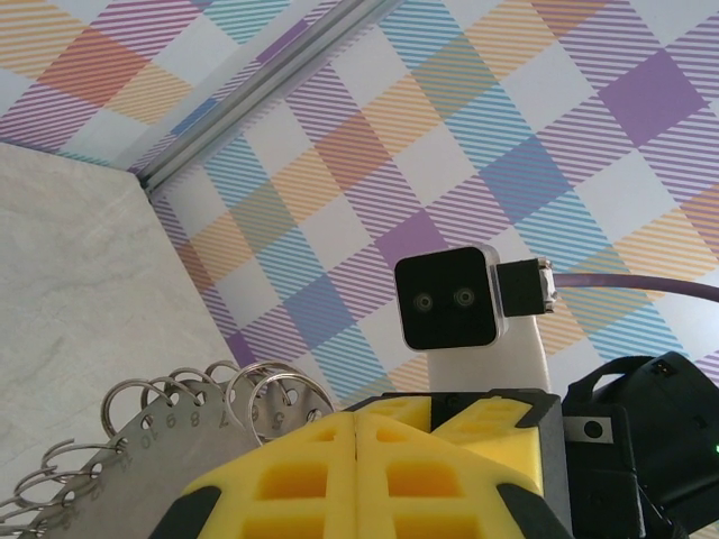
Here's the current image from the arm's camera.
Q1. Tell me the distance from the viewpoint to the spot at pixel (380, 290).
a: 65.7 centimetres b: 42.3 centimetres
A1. a: 65.7 centimetres

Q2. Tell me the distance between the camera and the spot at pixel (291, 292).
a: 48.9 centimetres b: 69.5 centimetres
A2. b: 69.5 centimetres

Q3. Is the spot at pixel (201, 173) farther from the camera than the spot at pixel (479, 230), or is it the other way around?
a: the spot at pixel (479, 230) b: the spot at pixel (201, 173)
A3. b: the spot at pixel (201, 173)

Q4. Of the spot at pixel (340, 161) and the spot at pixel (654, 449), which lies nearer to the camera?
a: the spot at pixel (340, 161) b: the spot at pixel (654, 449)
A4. b: the spot at pixel (654, 449)

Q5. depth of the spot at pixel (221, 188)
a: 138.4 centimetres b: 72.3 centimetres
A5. b: 72.3 centimetres

